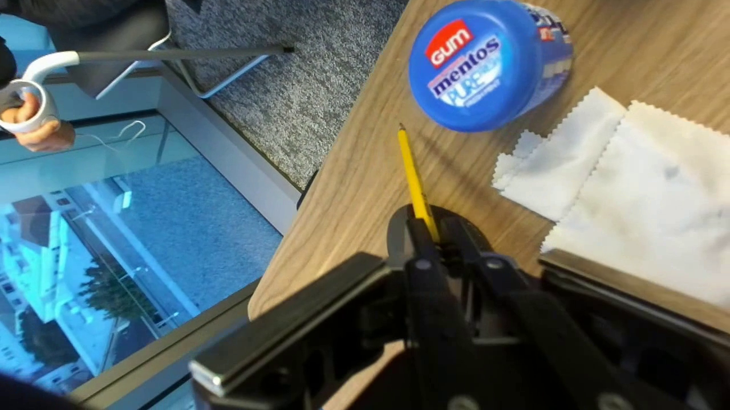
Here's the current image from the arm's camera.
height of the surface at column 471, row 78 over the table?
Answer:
about 0.101 meters
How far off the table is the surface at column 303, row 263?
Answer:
about 0.000 meters
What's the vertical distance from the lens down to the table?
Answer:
about 0.272 meters
